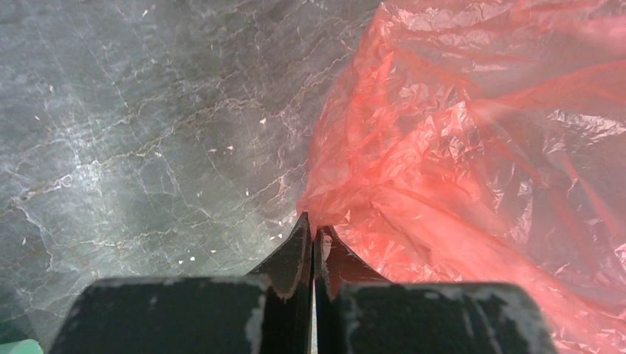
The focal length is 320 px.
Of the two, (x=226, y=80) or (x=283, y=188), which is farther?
(x=283, y=188)

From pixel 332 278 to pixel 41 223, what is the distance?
173mm

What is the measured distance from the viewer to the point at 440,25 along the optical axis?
0.223 meters

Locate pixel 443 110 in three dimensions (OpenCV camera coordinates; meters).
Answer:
(0.092, -0.050, 0.234)

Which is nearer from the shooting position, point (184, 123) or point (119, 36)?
point (119, 36)

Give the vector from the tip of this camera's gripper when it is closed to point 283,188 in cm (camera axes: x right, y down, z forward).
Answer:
(-2.2, -1.1, 7.3)

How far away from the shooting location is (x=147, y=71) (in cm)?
16.5

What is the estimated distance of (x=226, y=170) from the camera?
0.656 feet

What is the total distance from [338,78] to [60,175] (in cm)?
16.8

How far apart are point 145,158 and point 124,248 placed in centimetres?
5.6

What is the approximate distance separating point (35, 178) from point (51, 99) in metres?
0.040

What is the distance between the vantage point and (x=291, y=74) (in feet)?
0.655

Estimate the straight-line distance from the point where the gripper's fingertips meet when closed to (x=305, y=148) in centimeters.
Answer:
8.1

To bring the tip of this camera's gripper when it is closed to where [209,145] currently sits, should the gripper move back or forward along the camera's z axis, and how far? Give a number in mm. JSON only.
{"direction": "forward", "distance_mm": 41}

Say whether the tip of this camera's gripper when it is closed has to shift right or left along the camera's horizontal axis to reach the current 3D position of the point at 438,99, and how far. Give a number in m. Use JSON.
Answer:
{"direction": "right", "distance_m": 0.090}

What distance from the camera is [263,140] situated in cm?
20.5

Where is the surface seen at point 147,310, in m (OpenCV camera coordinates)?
(-0.017, 0.013, 0.031)

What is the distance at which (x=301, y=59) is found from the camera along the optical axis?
7.86 inches

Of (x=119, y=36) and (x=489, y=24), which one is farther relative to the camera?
(x=489, y=24)

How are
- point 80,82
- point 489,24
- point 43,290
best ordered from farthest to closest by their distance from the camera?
point 489,24 > point 43,290 > point 80,82

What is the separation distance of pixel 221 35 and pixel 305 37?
5.2 cm

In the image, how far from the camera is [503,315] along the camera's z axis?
3.1 centimetres

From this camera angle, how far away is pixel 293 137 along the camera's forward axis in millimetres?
213

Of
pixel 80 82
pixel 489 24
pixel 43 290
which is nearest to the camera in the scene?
pixel 80 82

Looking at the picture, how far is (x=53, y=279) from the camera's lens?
0.175m

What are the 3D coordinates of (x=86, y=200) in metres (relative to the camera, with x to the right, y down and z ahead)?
(-0.125, 0.012, 0.171)

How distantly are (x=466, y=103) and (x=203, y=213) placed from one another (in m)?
0.203
